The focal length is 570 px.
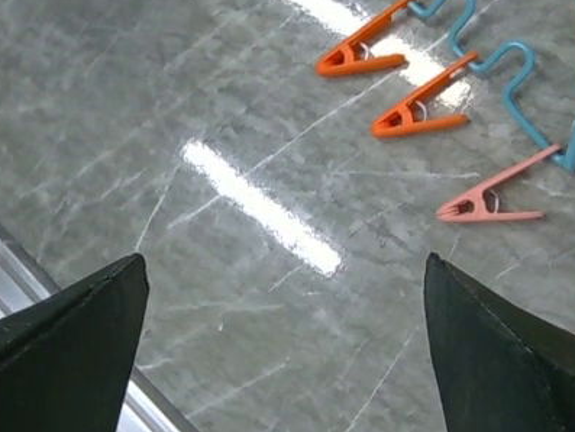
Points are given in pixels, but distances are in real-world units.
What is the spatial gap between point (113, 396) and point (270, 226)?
275mm

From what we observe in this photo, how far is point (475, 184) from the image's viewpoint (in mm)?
343

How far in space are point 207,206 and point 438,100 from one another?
0.18 meters

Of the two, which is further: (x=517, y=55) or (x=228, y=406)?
(x=228, y=406)

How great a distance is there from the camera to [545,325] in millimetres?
98

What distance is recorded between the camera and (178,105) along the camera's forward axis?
426mm

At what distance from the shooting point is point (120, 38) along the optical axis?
0.45 meters

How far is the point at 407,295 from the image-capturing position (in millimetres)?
361

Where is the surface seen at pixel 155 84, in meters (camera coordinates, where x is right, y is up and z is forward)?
(-0.101, 0.100, 0.435)

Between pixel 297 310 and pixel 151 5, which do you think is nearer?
pixel 297 310

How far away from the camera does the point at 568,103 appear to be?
32.2 cm

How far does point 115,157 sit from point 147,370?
16.6cm

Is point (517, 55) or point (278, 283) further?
point (278, 283)

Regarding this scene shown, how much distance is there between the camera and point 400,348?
363 mm

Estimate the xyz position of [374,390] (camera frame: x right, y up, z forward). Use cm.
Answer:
(5.6, -11.3, 37.0)

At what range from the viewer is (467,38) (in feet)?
1.13

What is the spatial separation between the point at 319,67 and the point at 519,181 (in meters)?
0.14
